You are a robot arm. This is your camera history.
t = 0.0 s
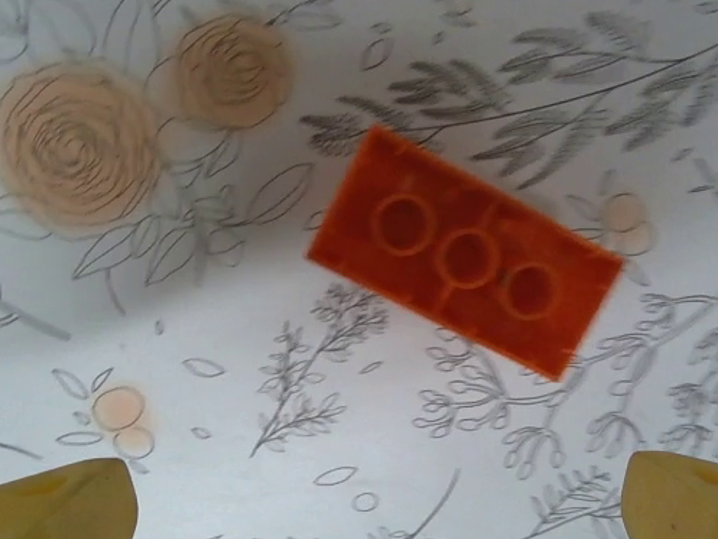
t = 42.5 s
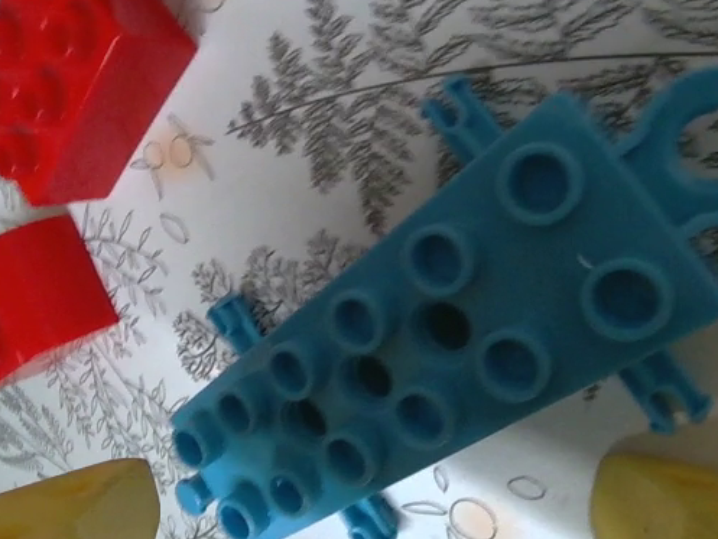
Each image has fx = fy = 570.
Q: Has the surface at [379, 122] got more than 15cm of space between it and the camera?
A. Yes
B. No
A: B. No
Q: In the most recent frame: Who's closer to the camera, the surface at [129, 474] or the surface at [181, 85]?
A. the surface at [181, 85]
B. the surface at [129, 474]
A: B. the surface at [129, 474]
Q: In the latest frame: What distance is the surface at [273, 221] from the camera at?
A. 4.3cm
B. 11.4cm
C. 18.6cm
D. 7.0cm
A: B. 11.4cm
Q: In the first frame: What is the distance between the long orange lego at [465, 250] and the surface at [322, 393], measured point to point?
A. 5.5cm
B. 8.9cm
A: A. 5.5cm
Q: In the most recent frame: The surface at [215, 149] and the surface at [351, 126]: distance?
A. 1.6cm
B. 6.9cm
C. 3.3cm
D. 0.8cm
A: C. 3.3cm
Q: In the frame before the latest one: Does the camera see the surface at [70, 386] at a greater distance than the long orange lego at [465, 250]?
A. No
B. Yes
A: B. Yes
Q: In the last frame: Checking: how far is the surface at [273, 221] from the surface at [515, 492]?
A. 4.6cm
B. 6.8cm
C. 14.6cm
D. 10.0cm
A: B. 6.8cm
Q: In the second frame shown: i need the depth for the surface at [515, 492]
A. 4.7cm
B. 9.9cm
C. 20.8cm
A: B. 9.9cm
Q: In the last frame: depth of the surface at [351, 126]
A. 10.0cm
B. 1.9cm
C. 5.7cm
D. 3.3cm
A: A. 10.0cm
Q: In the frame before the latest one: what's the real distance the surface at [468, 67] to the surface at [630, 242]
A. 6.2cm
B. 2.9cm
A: A. 6.2cm
